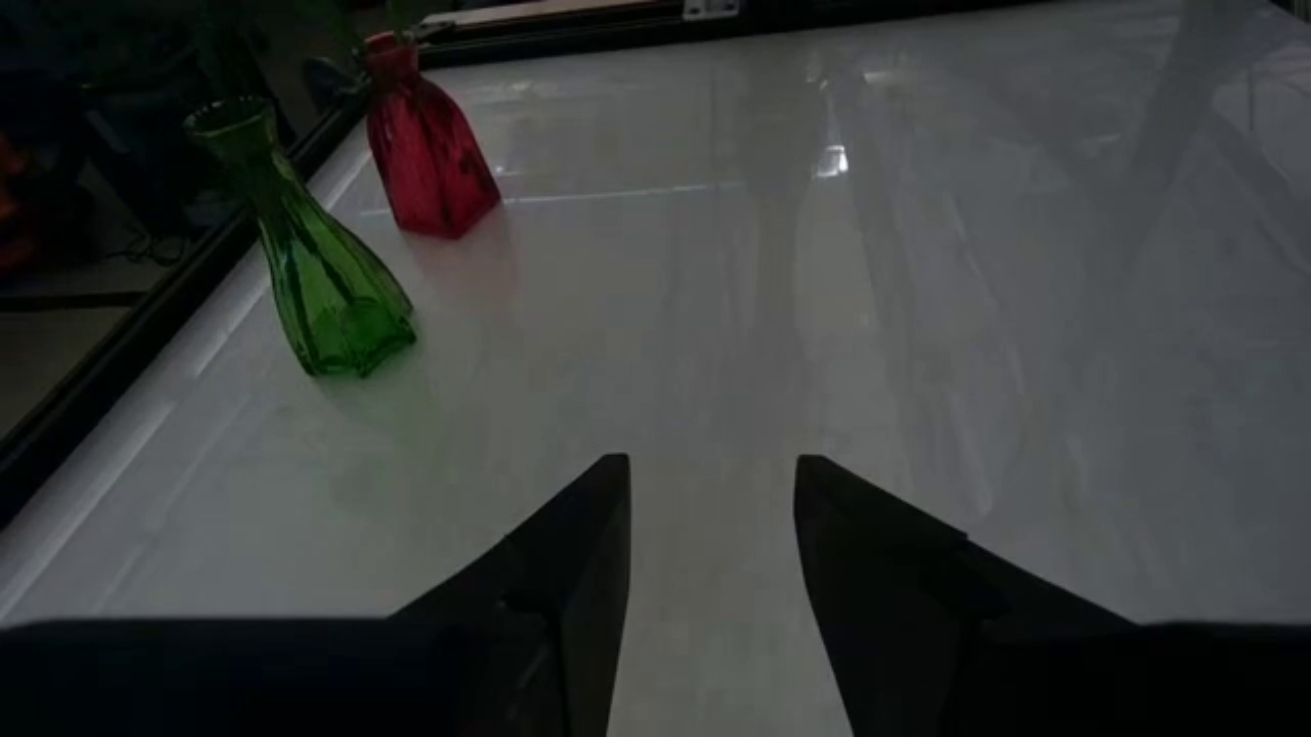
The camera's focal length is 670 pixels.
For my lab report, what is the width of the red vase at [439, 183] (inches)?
2.2 in
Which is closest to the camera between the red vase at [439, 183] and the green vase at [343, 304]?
the green vase
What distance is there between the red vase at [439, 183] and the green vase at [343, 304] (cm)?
12.2 cm
